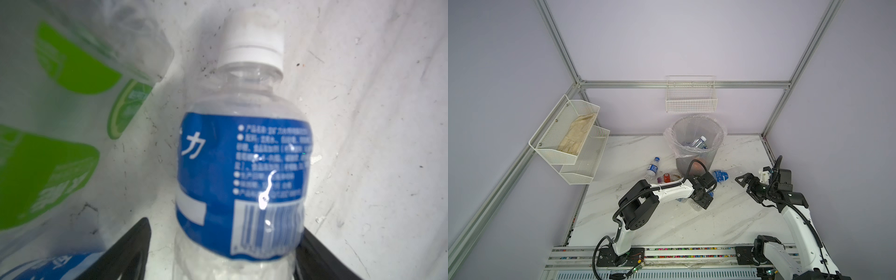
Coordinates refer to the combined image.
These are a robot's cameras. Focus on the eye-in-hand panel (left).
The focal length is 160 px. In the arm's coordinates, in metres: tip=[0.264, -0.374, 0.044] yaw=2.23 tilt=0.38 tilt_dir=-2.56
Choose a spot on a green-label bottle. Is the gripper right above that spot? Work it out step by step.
Green-label bottle: pixel (72, 72)
Spot straight below the gripper: (217, 205)
Gap right in the image ≈ -0.047 m
Gap up in the image ≈ 0.073 m
Image right, in the arm's axes = (cos(yaw), sin(yaw)) = (cos(2.23), sin(2.23)) = (-0.612, 0.790)
Image up, in the arm's axes = (-sin(yaw), cos(yaw)) = (-0.790, -0.612)
Move = gap right × image right + gap up × image up = -0.047 × (-0.612, 0.790) + 0.073 × (-0.790, -0.612) = (-0.029, -0.082) m
New position = tip + move = (0.264, -0.374) + (-0.029, -0.082) = (0.235, -0.456) m
Length of the move = √((-0.029)² + (-0.082)²) = 0.087 m
Lined up (within 0.02 m)? 0.087 ≥ 0.02, so no
